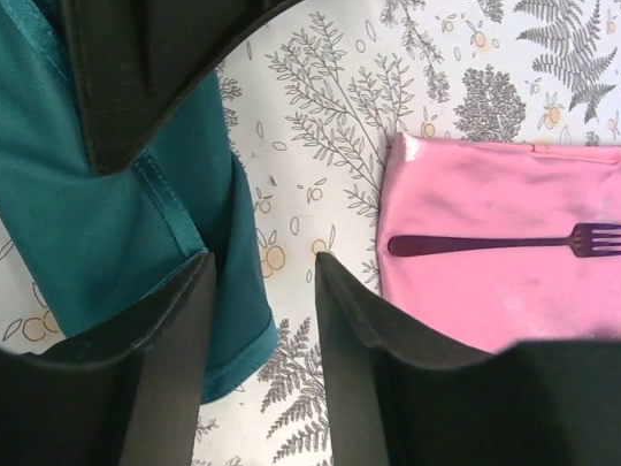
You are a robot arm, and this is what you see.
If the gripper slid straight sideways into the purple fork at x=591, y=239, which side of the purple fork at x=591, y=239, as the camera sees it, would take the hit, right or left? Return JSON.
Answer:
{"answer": "left"}
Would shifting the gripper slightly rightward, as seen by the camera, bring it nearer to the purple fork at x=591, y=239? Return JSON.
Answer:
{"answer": "yes"}
